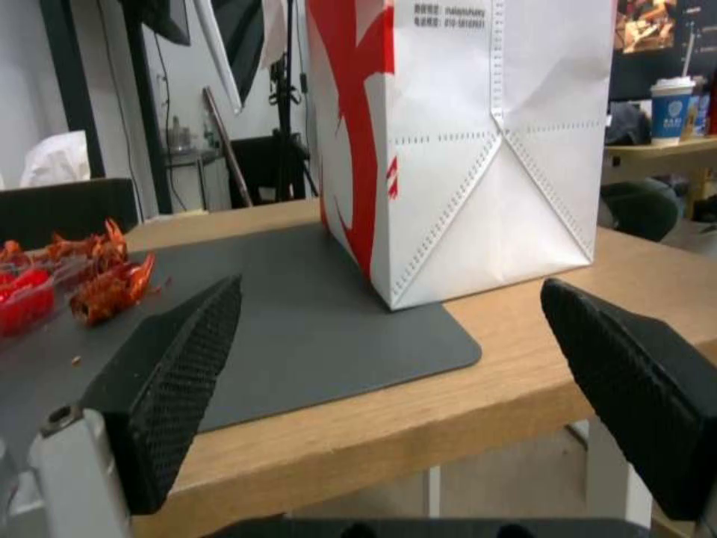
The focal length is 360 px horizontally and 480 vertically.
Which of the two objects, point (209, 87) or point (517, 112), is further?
point (209, 87)

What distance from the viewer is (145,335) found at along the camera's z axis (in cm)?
8.6

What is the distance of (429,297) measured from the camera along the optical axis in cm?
27.9

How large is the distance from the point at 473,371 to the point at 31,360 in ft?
1.05

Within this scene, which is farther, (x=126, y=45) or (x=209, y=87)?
(x=209, y=87)

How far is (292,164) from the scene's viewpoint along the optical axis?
2.52 metres

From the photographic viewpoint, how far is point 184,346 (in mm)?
84

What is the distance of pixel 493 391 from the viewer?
0.18 metres

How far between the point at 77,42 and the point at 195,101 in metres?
2.03

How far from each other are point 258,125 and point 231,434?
2.87 m

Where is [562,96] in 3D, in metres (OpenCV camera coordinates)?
(0.158, -0.102, 0.282)

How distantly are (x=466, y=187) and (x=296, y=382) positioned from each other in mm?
162

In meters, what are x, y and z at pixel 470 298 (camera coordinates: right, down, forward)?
(0.085, 0.017, 0.284)

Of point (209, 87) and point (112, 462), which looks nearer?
point (112, 462)

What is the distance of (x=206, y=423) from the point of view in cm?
18.7

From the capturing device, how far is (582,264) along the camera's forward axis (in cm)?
31.7

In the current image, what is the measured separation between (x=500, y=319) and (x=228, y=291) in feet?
0.65

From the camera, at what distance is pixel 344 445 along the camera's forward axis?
0.17 m

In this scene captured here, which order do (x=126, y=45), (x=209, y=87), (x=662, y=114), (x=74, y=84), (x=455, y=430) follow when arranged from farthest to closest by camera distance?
(x=209, y=87), (x=126, y=45), (x=662, y=114), (x=74, y=84), (x=455, y=430)

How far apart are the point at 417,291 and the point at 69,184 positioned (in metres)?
0.65

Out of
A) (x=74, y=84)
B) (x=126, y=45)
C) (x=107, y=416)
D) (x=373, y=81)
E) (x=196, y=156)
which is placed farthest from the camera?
(x=196, y=156)

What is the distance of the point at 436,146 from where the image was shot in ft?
0.85

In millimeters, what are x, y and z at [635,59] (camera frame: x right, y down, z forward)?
(862, -497, 1131)
